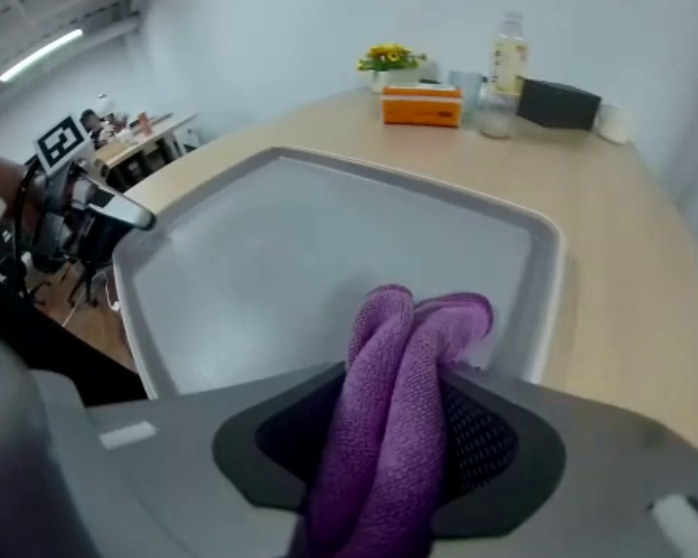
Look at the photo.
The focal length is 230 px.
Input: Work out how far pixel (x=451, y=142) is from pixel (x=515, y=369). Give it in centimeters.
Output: Approximately 36.6 cm
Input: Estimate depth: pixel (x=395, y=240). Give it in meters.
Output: Approximately 0.183 m
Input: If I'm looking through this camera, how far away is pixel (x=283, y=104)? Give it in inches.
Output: Approximately 48.2 in
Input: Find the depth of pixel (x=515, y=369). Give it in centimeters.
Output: Approximately 10.6 cm
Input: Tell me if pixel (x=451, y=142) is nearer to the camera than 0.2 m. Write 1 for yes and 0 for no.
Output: 0
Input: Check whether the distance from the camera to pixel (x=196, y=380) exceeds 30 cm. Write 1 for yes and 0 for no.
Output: 0
